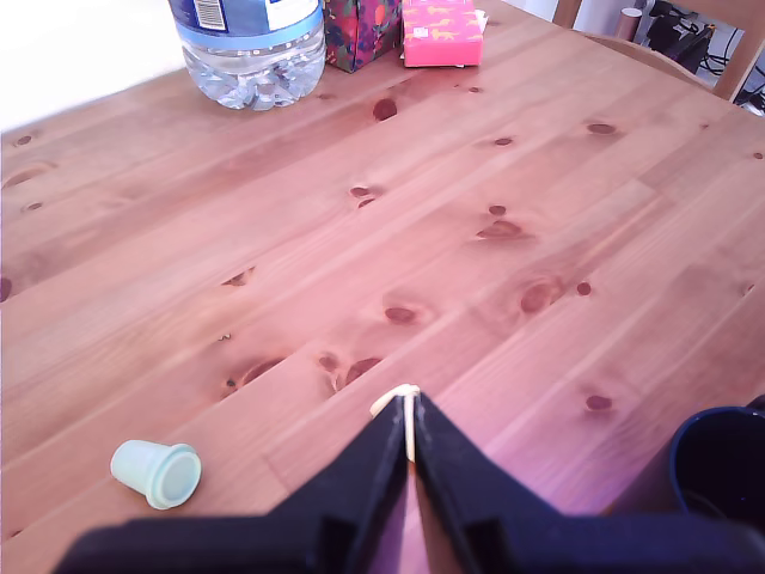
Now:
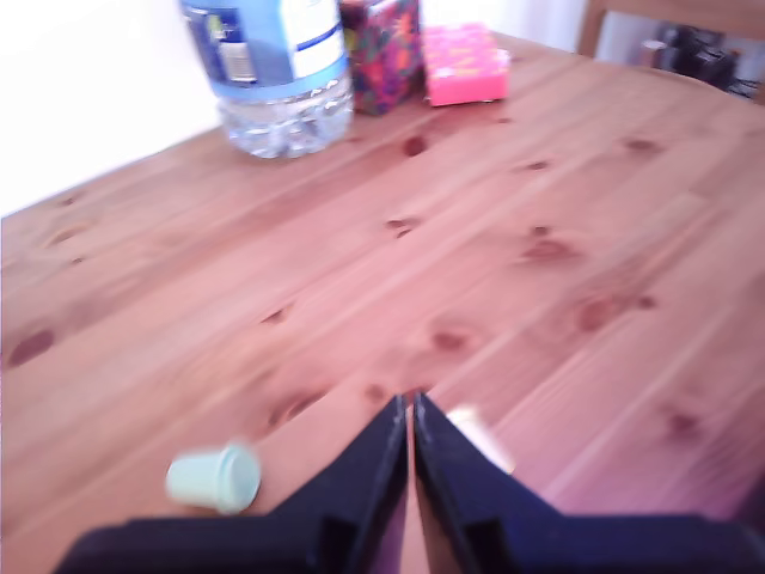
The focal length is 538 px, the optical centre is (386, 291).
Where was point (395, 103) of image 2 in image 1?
[368, 60]
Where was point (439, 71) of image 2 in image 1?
[416, 30]
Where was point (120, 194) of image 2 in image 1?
[79, 136]
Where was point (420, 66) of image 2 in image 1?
[396, 23]
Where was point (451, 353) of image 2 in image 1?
[402, 327]
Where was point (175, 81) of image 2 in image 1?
[139, 19]
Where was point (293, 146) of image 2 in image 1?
[261, 98]
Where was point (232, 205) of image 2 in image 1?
[196, 157]
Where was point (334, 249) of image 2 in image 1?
[297, 213]
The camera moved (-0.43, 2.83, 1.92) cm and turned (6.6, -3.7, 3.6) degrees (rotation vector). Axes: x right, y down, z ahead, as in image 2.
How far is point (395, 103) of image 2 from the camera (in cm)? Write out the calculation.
In image 1: (368, 60)
Lens distortion: small
Without the rotation = (368, 60) rotated by (-6.6, 3.7, -3.6) degrees = (391, 131)
Shift in y = 131 - 103 = 28 px
Pixels from centre = 131 - 291 = -160 px
Depth = (focal length * move down - pixels from centre * move ahead) / shift = (538 * 2.83 - (-160) * 1.92) / 28 = (1522.54 - (-307.2)) / 28 = 1829.74 / 28 = 65.3 cm
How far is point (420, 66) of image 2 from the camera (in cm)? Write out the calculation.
In image 1: (396, 23)
Lens distortion: small
Without the rotation = (396, 23) rotated by (-6.6, 3.7, -3.6) degrees = (415, 95)
Shift in y = 95 - 66 = 29 px
Pixels from centre = 95 - 291 = -196 px
Depth = (focal length * move down - pixels from centre * move ahead) / shift = (538 * 2.83 - (-196) * 1.92) / 29 = (1522.54 - (-376.32)) / 29 = 1898.86 / 29 = 65.5 cm
